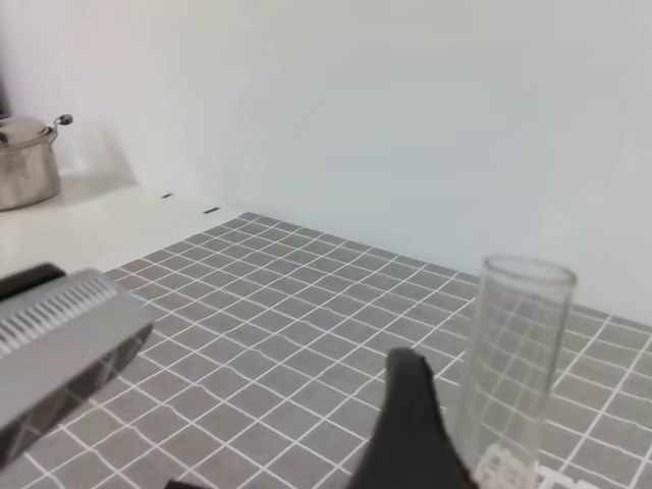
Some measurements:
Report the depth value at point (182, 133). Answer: 113.3 cm
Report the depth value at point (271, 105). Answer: 94.8 cm
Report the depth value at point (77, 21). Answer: 123.4 cm
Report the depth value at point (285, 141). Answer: 95.6 cm
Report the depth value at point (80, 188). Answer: 130.5 cm
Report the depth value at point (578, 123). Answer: 65.3 cm
